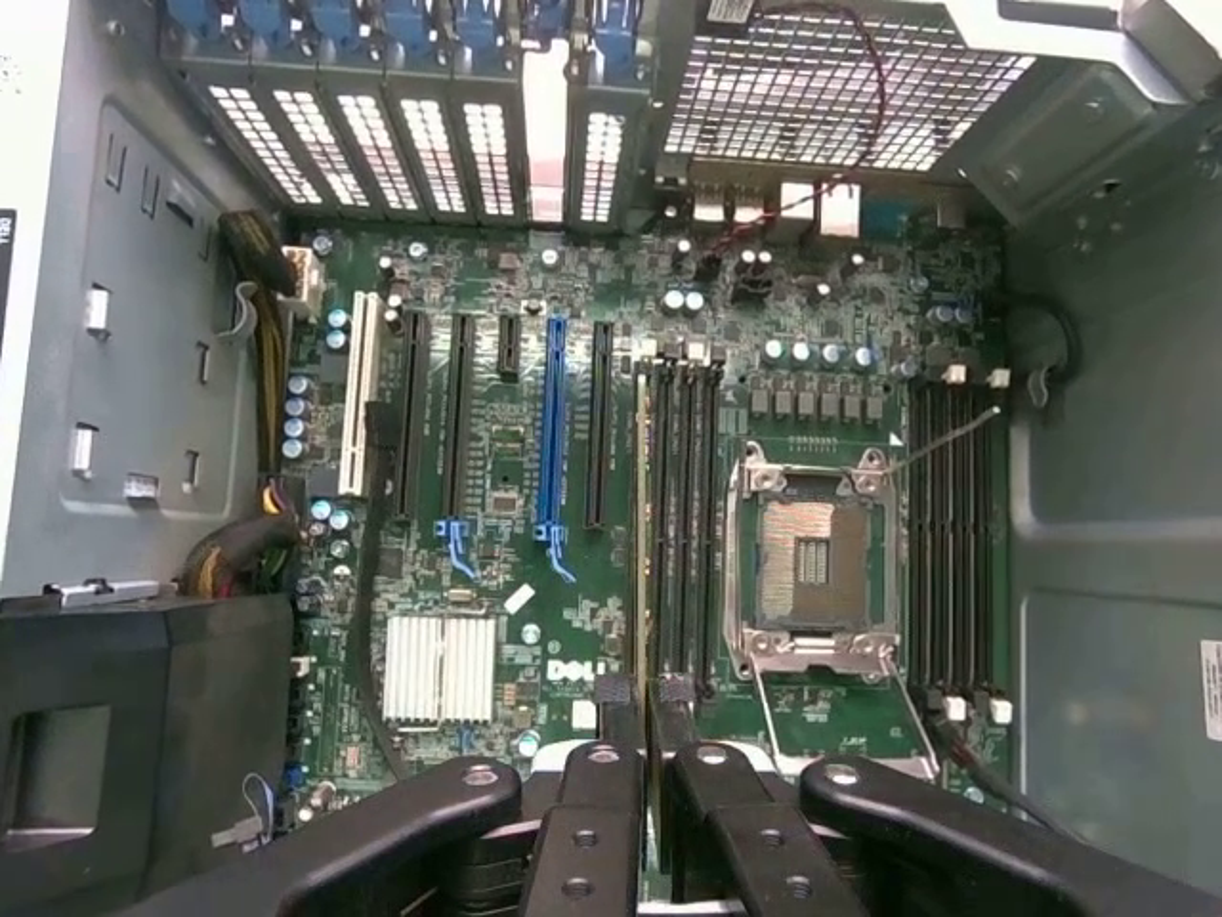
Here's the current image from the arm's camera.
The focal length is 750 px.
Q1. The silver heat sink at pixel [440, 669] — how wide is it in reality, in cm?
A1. 4.3 centimetres

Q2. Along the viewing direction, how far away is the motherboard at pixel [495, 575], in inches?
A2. 12.6 inches

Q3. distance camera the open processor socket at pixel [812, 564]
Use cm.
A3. 32.9 centimetres

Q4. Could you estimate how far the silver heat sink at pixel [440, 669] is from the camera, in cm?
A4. 30.9 centimetres

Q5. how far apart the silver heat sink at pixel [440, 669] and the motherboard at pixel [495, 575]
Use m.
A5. 0.044 metres

